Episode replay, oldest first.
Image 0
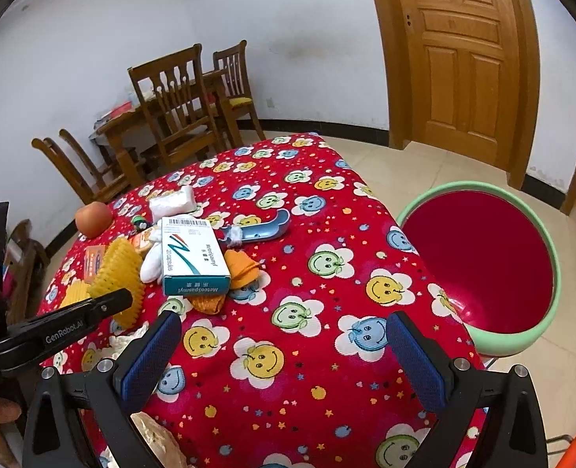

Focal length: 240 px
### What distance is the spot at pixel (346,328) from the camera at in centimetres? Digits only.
15.3

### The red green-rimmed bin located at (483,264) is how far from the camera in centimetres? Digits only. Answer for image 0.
31.1

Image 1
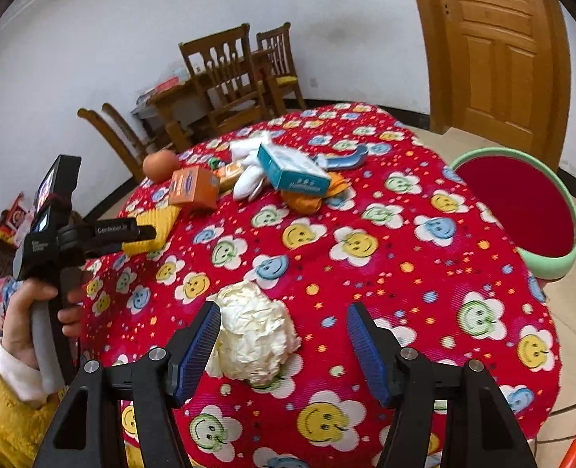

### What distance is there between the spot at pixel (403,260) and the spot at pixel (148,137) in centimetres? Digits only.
252.2

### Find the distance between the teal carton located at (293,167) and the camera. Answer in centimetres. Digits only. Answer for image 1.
20.4

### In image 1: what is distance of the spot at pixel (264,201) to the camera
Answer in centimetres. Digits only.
26.7

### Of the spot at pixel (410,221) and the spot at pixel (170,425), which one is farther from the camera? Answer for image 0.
spot at pixel (410,221)

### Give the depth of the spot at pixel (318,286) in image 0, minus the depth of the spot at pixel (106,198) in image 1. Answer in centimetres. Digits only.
-182.0

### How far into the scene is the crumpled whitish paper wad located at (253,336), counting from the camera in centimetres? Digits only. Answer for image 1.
12.1

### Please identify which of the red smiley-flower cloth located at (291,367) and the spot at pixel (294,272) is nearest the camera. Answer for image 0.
red smiley-flower cloth located at (291,367)

